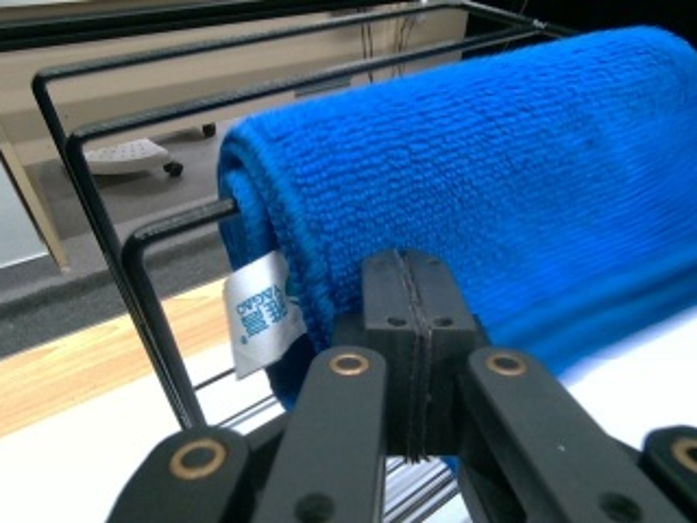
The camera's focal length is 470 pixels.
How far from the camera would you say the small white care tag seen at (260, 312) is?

0.095 m

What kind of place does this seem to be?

It looks like an indoor office or lab, with a grey floor and a wheeled base in the background.

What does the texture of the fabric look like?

It looks fuzzy and looped, with a bumpy, ribbed surface.

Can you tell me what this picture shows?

A dark gripper with its jaws closed is in front of a bright blue towel draped over a black wire rack, with an office-like room behind.

